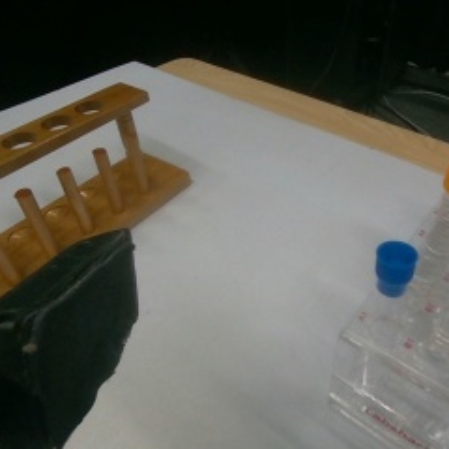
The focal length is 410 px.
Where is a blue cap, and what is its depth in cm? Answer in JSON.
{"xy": [397, 253], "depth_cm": 16.7}
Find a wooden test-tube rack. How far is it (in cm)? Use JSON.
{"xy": [105, 204], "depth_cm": 34.0}
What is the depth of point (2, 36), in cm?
94.6
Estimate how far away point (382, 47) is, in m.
1.578
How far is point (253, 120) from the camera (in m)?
0.478
